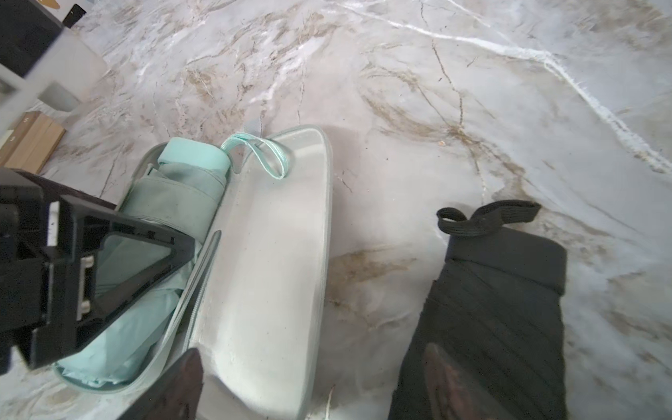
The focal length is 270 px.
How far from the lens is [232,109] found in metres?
0.267

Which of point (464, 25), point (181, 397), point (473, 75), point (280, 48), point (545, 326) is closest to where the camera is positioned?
point (181, 397)

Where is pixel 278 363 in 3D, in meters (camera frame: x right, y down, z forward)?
(-0.032, 0.079, 0.146)

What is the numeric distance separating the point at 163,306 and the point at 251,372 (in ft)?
0.217

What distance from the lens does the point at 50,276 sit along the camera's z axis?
0.094 m

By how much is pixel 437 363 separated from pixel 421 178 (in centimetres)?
13.3

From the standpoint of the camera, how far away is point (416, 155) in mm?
209

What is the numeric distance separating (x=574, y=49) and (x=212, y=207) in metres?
0.305

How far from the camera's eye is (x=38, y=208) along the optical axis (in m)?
0.093

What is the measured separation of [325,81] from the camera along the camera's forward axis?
262 mm

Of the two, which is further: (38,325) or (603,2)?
(603,2)

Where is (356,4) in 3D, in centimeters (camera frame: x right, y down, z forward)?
(2.2, -21.9, 30.8)

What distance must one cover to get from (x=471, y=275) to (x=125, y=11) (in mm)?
609

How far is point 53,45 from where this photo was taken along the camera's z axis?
101 millimetres

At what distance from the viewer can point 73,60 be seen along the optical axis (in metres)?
0.108

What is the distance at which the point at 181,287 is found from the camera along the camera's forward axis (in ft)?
0.529

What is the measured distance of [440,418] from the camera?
8.8 centimetres

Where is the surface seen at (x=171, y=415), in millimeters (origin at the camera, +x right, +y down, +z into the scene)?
(-47, 54, 72)

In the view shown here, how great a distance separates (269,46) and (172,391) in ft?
1.056

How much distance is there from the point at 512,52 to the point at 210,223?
278mm

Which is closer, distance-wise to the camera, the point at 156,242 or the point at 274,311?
the point at 156,242

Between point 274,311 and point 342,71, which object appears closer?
point 274,311

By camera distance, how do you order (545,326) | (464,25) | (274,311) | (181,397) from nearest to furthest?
(181,397)
(545,326)
(274,311)
(464,25)
